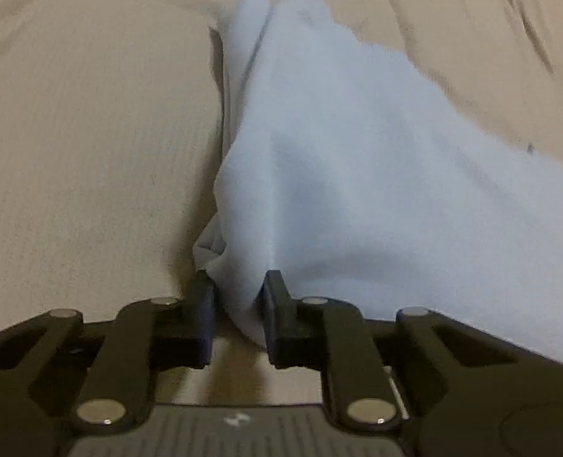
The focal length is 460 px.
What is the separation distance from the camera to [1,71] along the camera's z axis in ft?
0.558

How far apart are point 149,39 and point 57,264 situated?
0.141 m

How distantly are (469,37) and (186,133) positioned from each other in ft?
1.487

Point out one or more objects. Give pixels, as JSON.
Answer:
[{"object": "light blue garment", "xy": [370, 176]}]

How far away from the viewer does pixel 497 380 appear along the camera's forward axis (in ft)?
0.225

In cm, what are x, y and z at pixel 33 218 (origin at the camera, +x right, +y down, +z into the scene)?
(-9.2, -0.2, 15.3)

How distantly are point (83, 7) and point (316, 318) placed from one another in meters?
0.215

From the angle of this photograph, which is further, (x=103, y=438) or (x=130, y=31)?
(x=130, y=31)

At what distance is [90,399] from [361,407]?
4.2 cm

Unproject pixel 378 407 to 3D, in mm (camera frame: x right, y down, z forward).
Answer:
(15, 28, 66)

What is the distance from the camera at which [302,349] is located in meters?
0.102

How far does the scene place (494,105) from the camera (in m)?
0.426

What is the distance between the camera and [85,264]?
0.156 m

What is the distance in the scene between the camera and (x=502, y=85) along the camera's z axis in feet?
1.537

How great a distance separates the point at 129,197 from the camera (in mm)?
179

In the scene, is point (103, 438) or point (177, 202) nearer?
point (103, 438)

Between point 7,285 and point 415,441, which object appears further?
point 7,285

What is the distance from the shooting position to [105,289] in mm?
156
